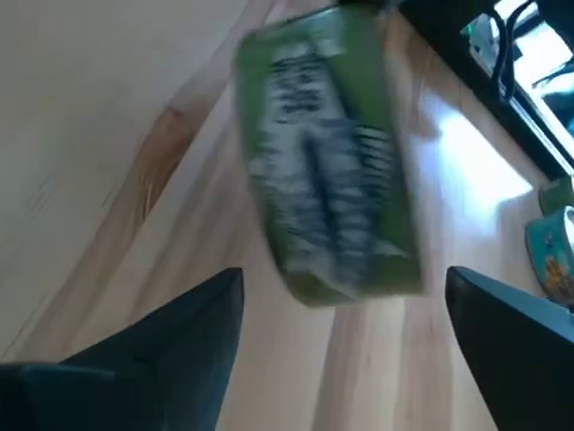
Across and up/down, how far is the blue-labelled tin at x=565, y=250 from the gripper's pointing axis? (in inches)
right: 7.6 in and down: 3.2 in
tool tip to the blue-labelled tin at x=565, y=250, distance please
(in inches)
11.2 in
